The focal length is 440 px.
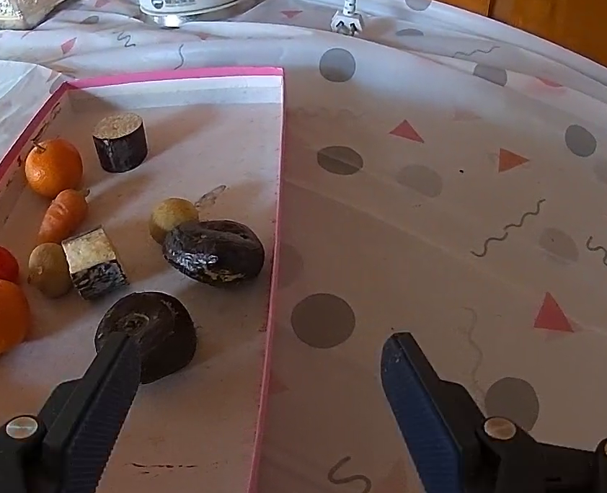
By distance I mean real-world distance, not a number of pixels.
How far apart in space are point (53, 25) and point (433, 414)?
2.083 ft

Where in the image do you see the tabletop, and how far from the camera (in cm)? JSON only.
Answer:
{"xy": [557, 220], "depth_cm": 27.2}

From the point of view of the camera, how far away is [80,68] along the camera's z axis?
38.8cm

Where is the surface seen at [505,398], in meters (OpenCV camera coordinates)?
(0.100, 0.075, 0.192)

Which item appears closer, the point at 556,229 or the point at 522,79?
the point at 556,229

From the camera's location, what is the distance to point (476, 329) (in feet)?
0.71

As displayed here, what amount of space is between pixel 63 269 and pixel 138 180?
0.09 m

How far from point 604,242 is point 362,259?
7.20 inches

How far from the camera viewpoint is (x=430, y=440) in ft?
0.27

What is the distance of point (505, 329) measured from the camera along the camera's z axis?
0.714 feet

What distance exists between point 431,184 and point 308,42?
17.5 centimetres

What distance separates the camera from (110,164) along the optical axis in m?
0.27

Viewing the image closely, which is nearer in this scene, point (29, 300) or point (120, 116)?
point (29, 300)

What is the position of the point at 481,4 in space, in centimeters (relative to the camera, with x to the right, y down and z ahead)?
(21.1, -27.0, 42.4)

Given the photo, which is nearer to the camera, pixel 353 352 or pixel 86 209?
pixel 353 352

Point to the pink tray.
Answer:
[269, 292]

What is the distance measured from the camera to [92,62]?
39.2 cm

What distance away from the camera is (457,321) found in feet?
0.72

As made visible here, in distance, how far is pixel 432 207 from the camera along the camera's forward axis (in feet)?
0.89
